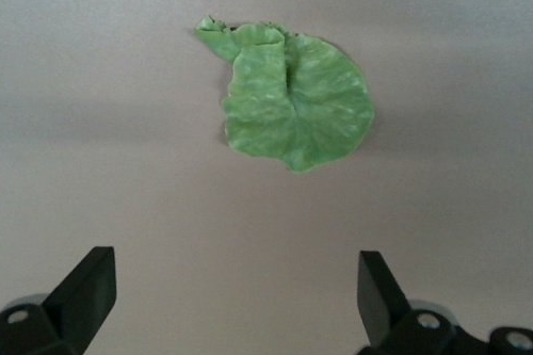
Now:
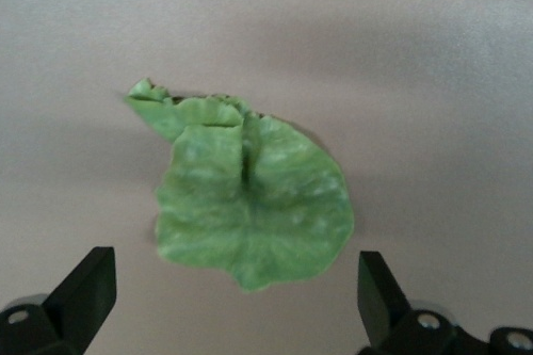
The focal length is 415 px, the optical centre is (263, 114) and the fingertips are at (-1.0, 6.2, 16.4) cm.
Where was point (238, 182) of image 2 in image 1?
[284, 85]
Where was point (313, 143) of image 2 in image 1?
[338, 50]
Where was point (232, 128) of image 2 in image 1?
[277, 44]
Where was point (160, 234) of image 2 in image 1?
[229, 132]
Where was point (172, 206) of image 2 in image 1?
[235, 112]
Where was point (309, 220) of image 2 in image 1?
[340, 109]
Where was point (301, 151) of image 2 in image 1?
[329, 57]
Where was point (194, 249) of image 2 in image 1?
[256, 140]
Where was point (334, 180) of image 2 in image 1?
[356, 79]
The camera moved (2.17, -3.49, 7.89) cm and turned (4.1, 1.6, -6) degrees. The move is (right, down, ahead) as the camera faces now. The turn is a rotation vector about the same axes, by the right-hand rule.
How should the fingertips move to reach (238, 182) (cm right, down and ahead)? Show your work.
Match in image 1: (284, 85)
Lens distortion: small
Without the rotation = (284, 85) rotated by (-4.1, -1.6, 6) degrees = (274, 116)
Parallax in y = 116 - 182 = -66 px
Pixels from centre = 116 - 114 = 2 px
Depth = (focal length * move down - pixels from centre * move ahead) / parallax = (415 * (-3.49) - 2 * 7.89) / (-66) = (-1448.35 - 15.78) / (-66) = -1464.13 / (-66) = 22.2 cm
Right of the camera = (x - centre x) * depth / focal length = (238 - 263) * 22.2 / 415 = -1.3 cm
Down from the camera = (y - centre y) * depth / focal length = (182 - 114) * 22.2 / 415 = 3.6 cm
From the fingertips = (right, down, depth) - fingertips = (-1.3, 3.6, 22.2) - (-1.0, 6.2, 16.4) = (-0.3, -2.6, 5.8) cm
Between the fingers? no
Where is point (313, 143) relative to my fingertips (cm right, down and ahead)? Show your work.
Match in image 1: (338, 50)
Lens distortion: small
Without the rotation = (338, 50) rotated by (-4.1, -1.6, 6) degrees = (330, 88)
Parallax in y = 88 - 143 = -55 px
Pixels from centre = 88 - 114 = -26 px
Depth = (focal length * move down - pixels from centre * move ahead) / parallax = (415 * (-3.49) - (-26) * 7.89) / (-55) = (-1448.35 - (-205.14)) / (-55) = -1243.21 / (-55) = 22.6 cm
Right of the camera = (x - centre x) * depth / focal length = (313 - 263) * 22.6 / 415 = 2.7 cm
Down from the camera = (y - centre y) * depth / focal length = (143 - 114) * 22.6 / 415 = 1.6 cm
From the fingertips = (right, down, depth) - fingertips = (2.7, 1.6, 22.6) - (-1.0, 6.2, 16.4) = (3.7, -4.6, 6.2) cm
Between the fingers? no
